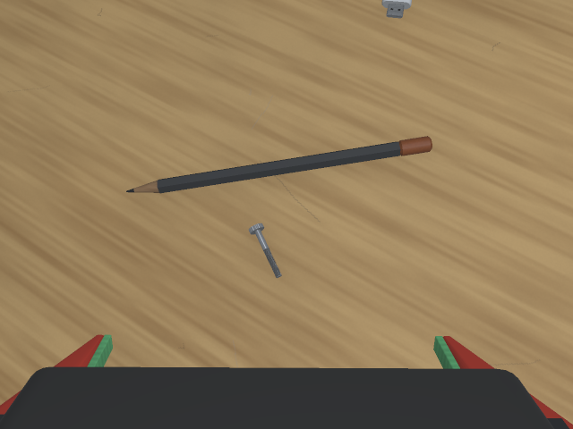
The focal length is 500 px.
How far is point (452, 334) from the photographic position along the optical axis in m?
0.215

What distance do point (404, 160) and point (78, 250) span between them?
16.3 cm

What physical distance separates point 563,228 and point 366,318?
0.095m

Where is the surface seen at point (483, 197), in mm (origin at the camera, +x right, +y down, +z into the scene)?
(89, -8, 232)

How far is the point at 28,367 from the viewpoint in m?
0.224

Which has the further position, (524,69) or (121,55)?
(121,55)

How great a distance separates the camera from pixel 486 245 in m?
0.225

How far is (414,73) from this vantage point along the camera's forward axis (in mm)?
253

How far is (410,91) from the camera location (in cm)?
25.0

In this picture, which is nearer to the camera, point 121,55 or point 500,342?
point 500,342

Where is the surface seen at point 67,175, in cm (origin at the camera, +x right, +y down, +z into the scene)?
(-11.3, -2.0, 25.2)

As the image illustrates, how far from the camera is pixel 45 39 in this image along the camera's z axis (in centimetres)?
27.8

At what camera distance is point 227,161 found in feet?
0.810

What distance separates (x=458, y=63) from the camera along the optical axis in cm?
25.3

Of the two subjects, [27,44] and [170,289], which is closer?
[170,289]

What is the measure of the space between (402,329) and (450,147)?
0.290 feet

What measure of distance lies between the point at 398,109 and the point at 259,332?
0.127 m
